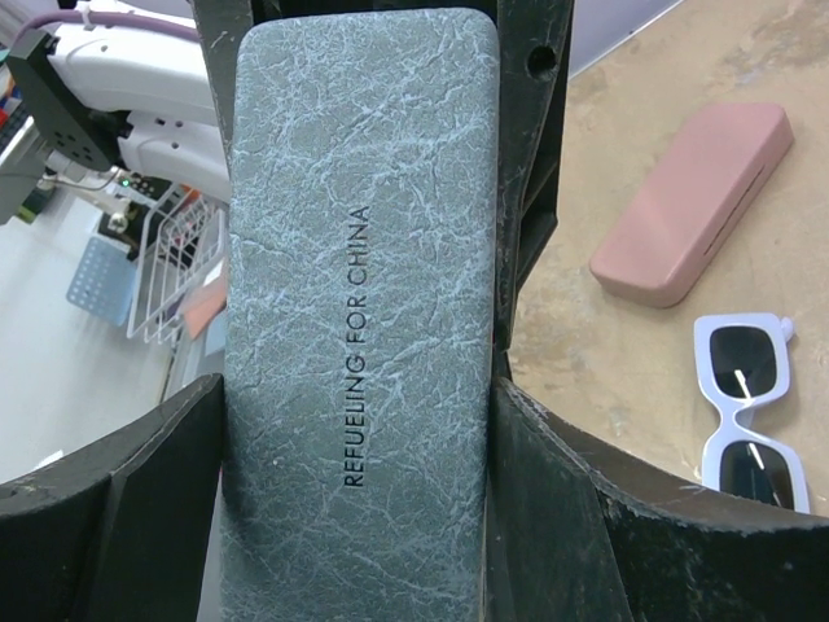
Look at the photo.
How wide do my fingers need to spread to hold the pink case at (732, 141)?
A. 3.5 centimetres B. 7.3 centimetres
B
How long is the pink case at (732, 141) physically?
A. 7.9 centimetres B. 16.6 centimetres
B
Camera-wise, the grey case at (367, 148) or the pink case at (732, 141), which is closer?
A. the pink case B. the grey case
B
